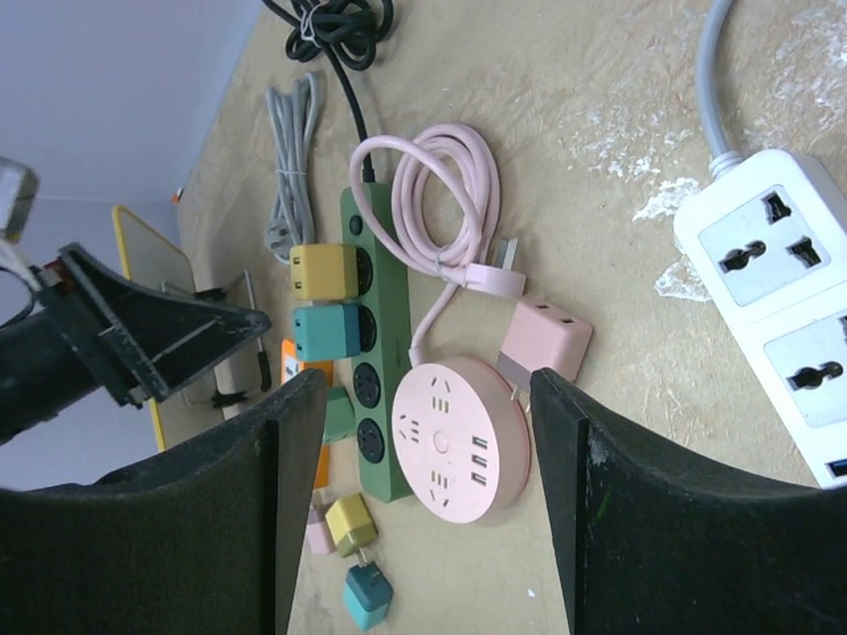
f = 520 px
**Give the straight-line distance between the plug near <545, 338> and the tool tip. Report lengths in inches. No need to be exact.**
6 inches

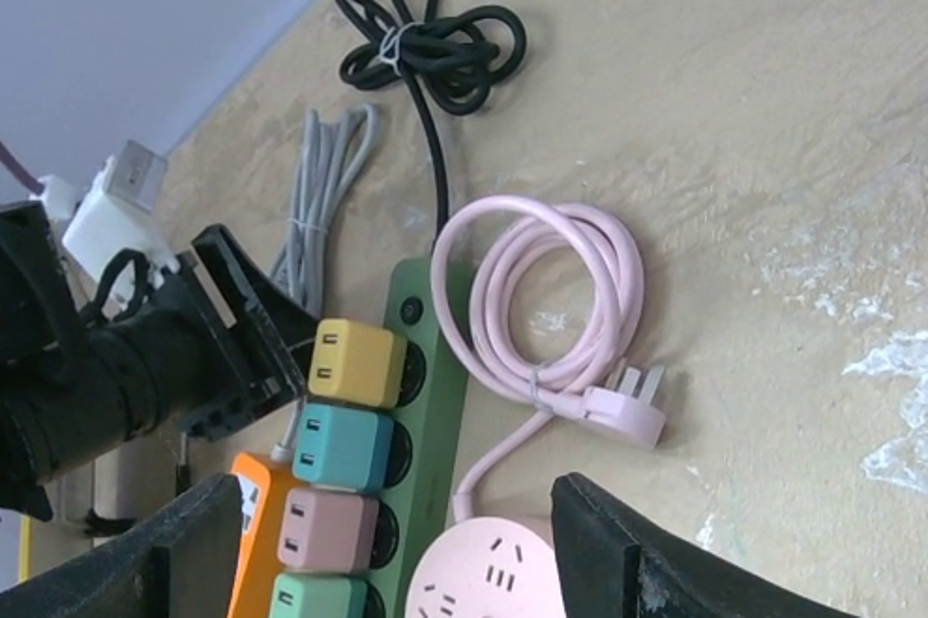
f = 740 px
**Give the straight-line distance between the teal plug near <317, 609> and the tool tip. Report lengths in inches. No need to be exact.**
10 inches

